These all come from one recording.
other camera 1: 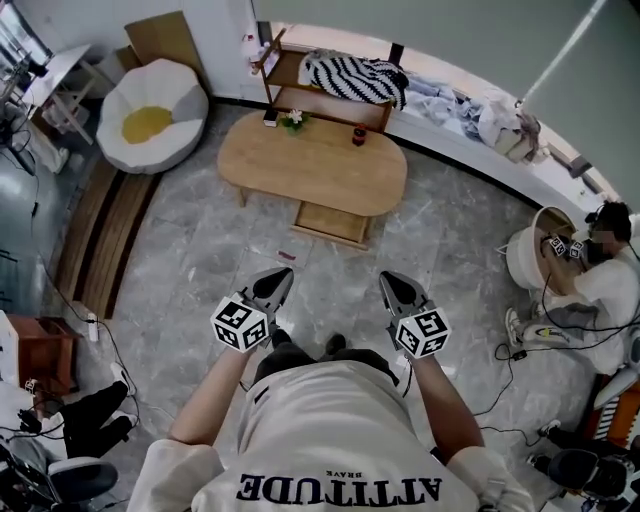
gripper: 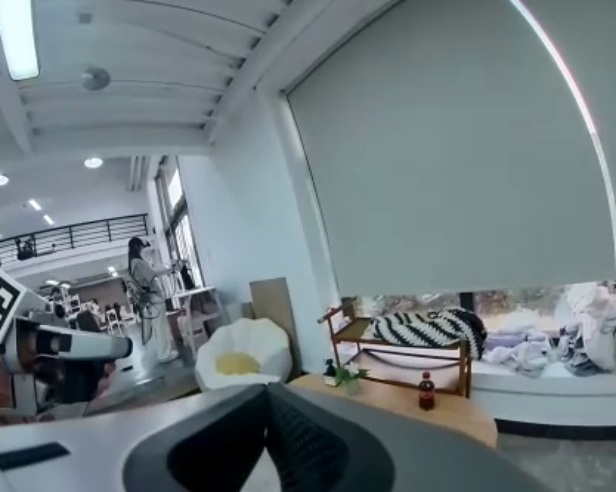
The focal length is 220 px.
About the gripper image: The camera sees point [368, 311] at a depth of 1.83 meters.
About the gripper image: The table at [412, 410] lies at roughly 0.73 meters from the camera.
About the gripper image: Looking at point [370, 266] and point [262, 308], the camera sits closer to point [370, 266].
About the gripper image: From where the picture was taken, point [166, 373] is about 1.83 meters away.
